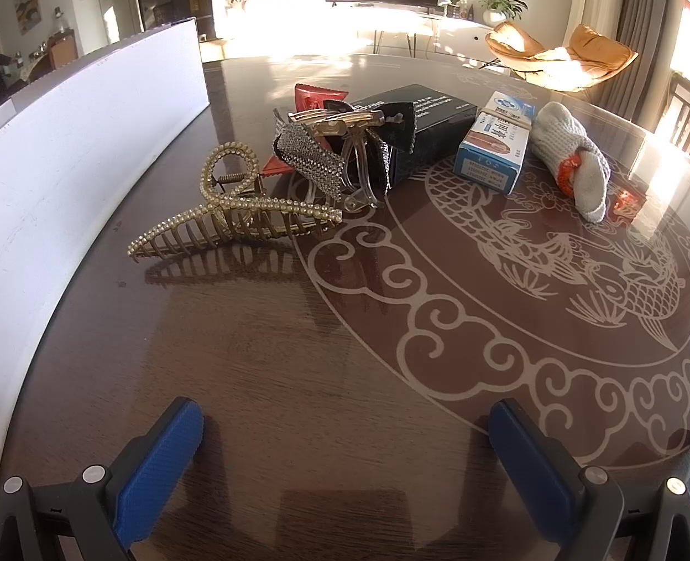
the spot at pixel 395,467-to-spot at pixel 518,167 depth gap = 8 centimetres
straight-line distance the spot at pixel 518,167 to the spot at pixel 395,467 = 18 centimetres
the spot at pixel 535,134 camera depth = 22 centimetres
